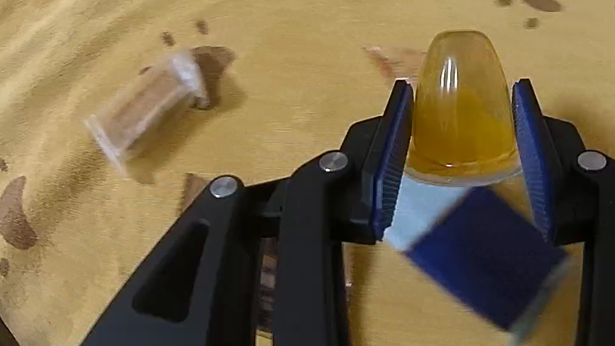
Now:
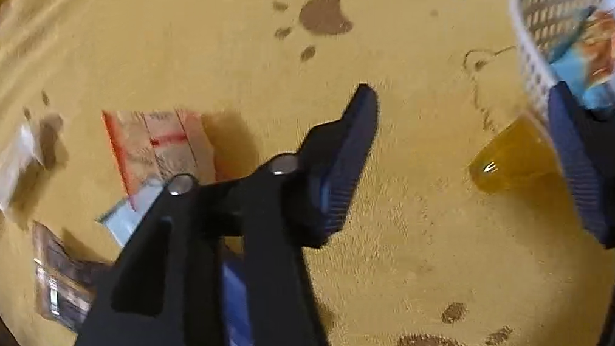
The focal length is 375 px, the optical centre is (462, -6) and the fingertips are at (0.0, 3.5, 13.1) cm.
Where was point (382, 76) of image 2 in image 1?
[592, 52]
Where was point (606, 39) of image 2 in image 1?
out of view
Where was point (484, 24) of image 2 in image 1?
out of view
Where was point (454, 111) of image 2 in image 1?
out of view
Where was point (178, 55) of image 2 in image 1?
[400, 5]
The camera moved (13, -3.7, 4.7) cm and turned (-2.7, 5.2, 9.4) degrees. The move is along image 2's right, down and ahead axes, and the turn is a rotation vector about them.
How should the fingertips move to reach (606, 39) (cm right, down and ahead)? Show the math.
In image 1: out of view, so can't triangulate
Depth ≈ 18.3 cm
Right of the camera ≈ 7.4 cm
Down from the camera ≈ 2.3 cm
Offset = (right, down, depth) − fingertips = (7.4, 2.3, 18.3) − (0.0, 3.5, 13.1) = (7.4, -1.2, 5.2) cm
Between the fingers? no
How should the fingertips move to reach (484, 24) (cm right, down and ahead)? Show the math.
In image 1: out of view, so can't triangulate
Depth ≈ 28.1 cm
Right of the camera = (x − centre x) × depth ÷ focal length = (484 − 462) × 28.1 ÷ 375 = 1.6 cm
Down from the camera = (y − centre y) × depth ÷ focal length = (24 − (-6)) × 28.1 ÷ 375 = 2.2 cm
Offset = (right, down, depth) − fingertips = (1.6, 2.2, 28.1) − (0.0, 3.5, 13.1) = (1.6, -1.3, 15.0) cm
Between the fingers? no
